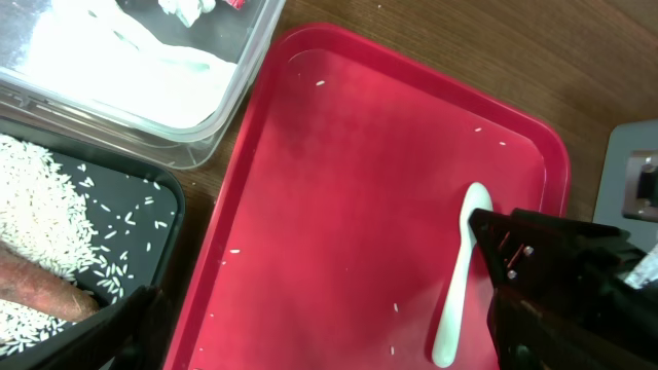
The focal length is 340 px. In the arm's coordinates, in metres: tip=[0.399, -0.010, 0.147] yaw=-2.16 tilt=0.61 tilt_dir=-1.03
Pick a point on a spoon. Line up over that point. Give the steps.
Spoon: pixel (459, 278)
Where the gripper would land: (266, 250)
Offset right in the image ≈ 0.167 m
Offset up in the image ≈ -0.028 m
Image right, in the arm's axes = (cos(yaw), sin(yaw)) = (cos(-2.16), sin(-2.16)) = (-0.556, -0.831)
Image up, in the arm's axes = (-sin(yaw), cos(yaw)) = (0.831, -0.556)
Move = offset right * image right + offset up * image up = 0.167 * (-0.556, -0.831) + (-0.028) * (0.831, -0.556) = (-0.116, -0.123) m
Goal = tip + move = (0.399, -0.010) + (-0.116, -0.123) = (0.283, -0.133) m
Length of the move = sqrt((-0.116)^2 + (-0.123)^2) = 0.169 m
Already lined up (within 0.02 m)? 0.169 >= 0.02, so no
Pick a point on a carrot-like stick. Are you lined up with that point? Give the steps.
Carrot-like stick: pixel (46, 293)
Where the gripper would land: (266, 250)
Offset right in the image ≈ -0.129 m
Offset up in the image ≈ -0.020 m
Image right, in the arm's axes = (cos(yaw), sin(yaw)) = (cos(-2.16), sin(-2.16)) = (-0.556, -0.831)
Image up, in the arm's axes = (-sin(yaw), cos(yaw)) = (0.831, -0.556)
Move = offset right * image right + offset up * image up = -0.129 * (-0.556, -0.831) + (-0.020) * (0.831, -0.556) = (0.055, 0.118) m
Goal = tip + move = (0.399, -0.010) + (0.055, 0.118) = (0.454, 0.108) m
Length of the move = sqrt(0.055^2 + 0.118^2) = 0.130 m
Lined up (within 0.02 m)? 0.130 >= 0.02, so no
